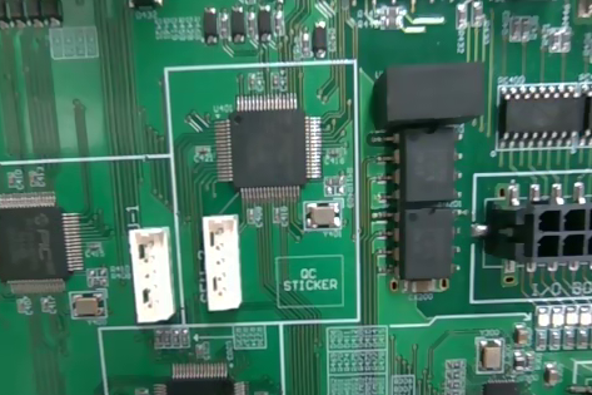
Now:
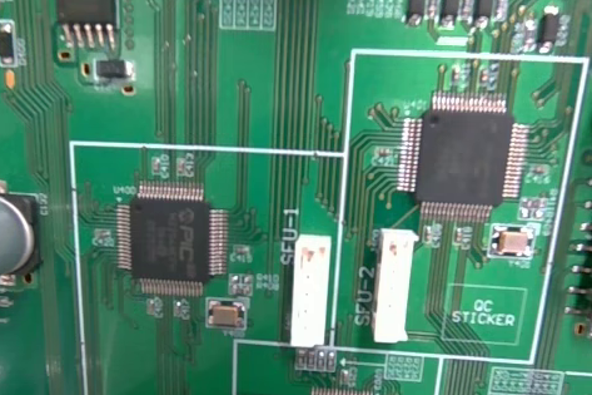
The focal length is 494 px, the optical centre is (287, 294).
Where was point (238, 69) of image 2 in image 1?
[72, 92]
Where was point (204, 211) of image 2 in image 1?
[57, 215]
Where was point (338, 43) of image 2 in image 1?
[152, 63]
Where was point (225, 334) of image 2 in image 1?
[90, 323]
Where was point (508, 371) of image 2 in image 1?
[341, 330]
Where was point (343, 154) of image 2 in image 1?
[169, 155]
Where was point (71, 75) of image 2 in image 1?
out of view
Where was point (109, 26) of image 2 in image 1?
out of view
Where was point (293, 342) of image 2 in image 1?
[140, 319]
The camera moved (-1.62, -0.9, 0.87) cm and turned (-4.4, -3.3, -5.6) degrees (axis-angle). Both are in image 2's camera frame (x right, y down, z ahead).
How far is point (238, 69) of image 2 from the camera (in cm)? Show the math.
In image 1: (72, 92)
Lens distortion: small
With the camera's turn undone = (72, 92) rotated by (4.4, 3.3, 5.6) degrees = (121, 32)
Parallax in x = 121 − 238 = -117 px
Pixels from centre = 121 − 287 = -166 px
Depth = (focal length × move right − pixels from centre × move ahead) ÷ parallax = (494 × (-1.62) − (-166) × 0.87) ÷ (-117) = (-800.28 − (-144.42)) ÷ (-117) = -655.86 ÷ (-117) = 5.6 cm
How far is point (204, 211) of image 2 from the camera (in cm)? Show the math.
In image 1: (57, 215)
Lens distortion: small
With the camera's turn undone = (57, 215) rotated by (4.4, 3.3, 5.6) degrees = (98, 157)
Parallax in x = 98 − 204 = -106 px
Pixels from centre = 98 − 287 = -189 px
Depth = (focal length × move right − pixels from centre × move ahead) ÷ parallax = (494 × (-1.62) − (-189) × 0.87) ÷ (-106) = (-800.28 − (-164.43)) ÷ (-106) = -635.85 ÷ (-106) = 6.0 cm
